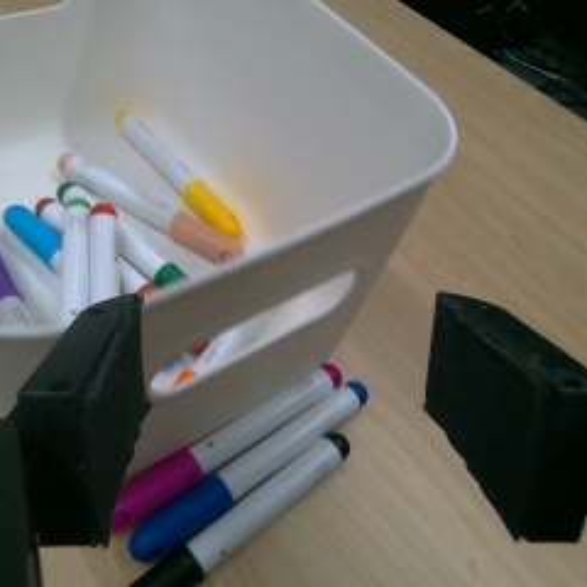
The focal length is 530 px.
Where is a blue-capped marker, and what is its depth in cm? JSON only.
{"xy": [172, 527], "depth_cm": 21.9}
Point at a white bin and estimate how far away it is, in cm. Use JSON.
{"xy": [309, 128], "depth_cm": 25.7}
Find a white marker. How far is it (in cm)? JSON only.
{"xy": [265, 500], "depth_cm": 23.1}
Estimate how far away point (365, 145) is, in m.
0.228
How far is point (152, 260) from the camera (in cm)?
29.2
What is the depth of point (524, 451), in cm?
7.1
